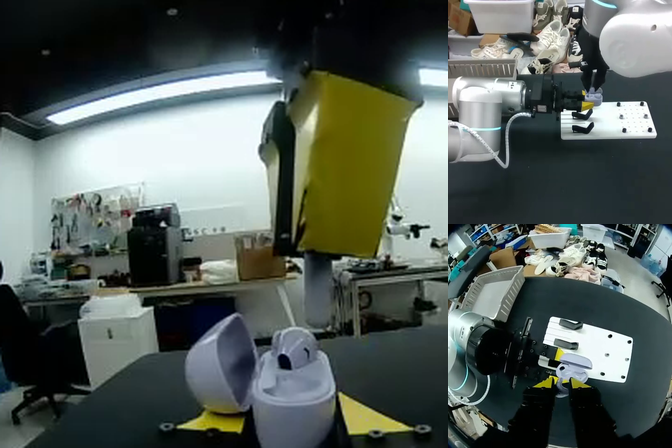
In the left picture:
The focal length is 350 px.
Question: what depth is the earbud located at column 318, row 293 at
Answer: Approximately 3.2 inches.

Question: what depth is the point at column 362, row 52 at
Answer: Approximately 2.6 inches.

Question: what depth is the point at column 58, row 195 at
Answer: Approximately 141.8 inches.

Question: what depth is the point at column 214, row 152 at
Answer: Approximately 130.2 inches.

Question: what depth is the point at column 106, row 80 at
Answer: Approximately 123.4 inches.

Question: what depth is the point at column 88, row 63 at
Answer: Approximately 123.8 inches.

